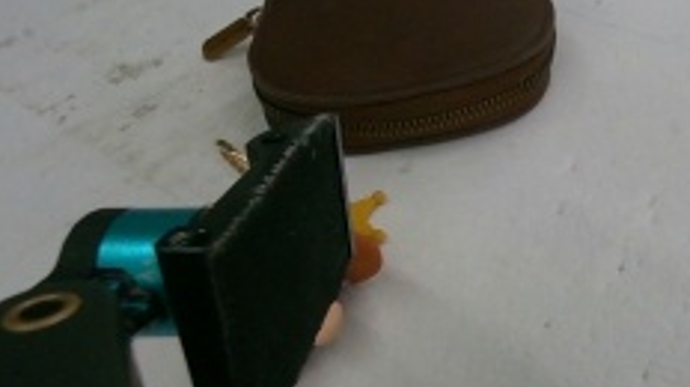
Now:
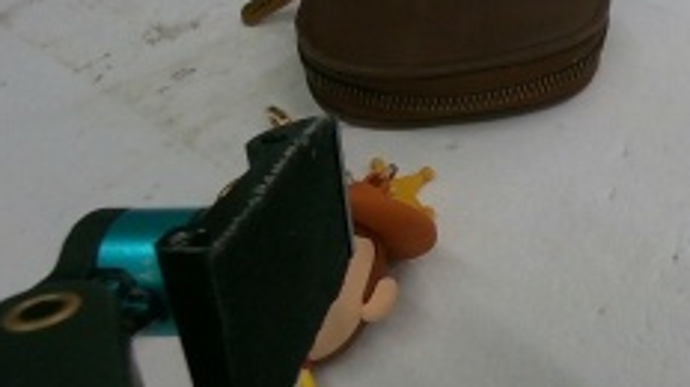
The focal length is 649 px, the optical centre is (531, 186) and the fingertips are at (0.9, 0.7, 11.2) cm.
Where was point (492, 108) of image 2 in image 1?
[442, 130]
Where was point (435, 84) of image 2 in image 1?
[383, 110]
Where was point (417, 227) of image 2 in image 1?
[369, 251]
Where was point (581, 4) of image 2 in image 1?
[527, 24]
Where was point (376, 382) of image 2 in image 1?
out of view
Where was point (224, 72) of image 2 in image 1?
[184, 108]
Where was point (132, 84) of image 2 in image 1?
[94, 124]
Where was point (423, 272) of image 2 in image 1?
[374, 294]
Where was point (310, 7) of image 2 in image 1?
[262, 40]
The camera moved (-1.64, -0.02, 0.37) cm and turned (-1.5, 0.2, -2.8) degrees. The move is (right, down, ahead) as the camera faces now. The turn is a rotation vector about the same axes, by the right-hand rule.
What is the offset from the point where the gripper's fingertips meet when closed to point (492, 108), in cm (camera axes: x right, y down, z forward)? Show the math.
In image 1: (442, 130)
Lens distortion: small
Corrected for the turn = (442, 130) rotated by (1.5, -0.2, 2.8) degrees = (443, 108)
Disparity in x = 443 − 492 = -49 px
Pixels from centre = 443 − 531 = -88 px
Depth = (focal length × move right − pixels from centre × move ahead) ÷ disparity = (649 × (-1.64) − (-88) × 0.37) ÷ (-49) = (-1064.36 − (-32.56)) ÷ (-49) = -1031.8 ÷ (-49) = 21.1 cm
Right of the camera = (x − centre x) × depth ÷ focal length = (492 − 531) × 21.1 ÷ 649 = -1.3 cm
Down from the camera = (y − centre y) × depth ÷ focal length = (108 − 186) × 21.1 ÷ 649 = -2.5 cm
From the fingertips = (right, down, depth) − fingertips = (-1.3, -2.5, 21.1) − (0.9, 0.7, 11.2) = (-2.2, -3.2, 9.9) cm
Is that point where the fingertips would close? no
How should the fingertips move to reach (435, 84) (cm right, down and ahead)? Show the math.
In image 1: (383, 110)
Lens distortion: small
Corrected for the turn = (383, 110) rotated by (1.5, -0.2, 2.8) degrees = (384, 85)
Disparity in x = 384 − 435 = -51 px
Pixels from centre = 384 − 531 = -147 px
Depth = (focal length × move right − pixels from centre × move ahead) ÷ disparity = (649 × (-1.64) − (-147) × 0.37) ÷ (-51) = (-1064.36 − (-54.39)) ÷ (-51) = -1009.97 ÷ (-51) = 19.8 cm
Right of the camera = (x − centre x) × depth ÷ focal length = (435 − 531) × 19.8 ÷ 649 = -2.9 cm
Down from the camera = (y − centre y) × depth ÷ focal length = (84 − 186) × 19.8 ÷ 649 = -3.1 cm
From the fingertips = (right, down, depth) − fingertips = (-2.9, -3.1, 19.8) − (0.9, 0.7, 11.2) = (-3.8, -3.8, 8.6) cm
Is that point where the fingertips would close? no
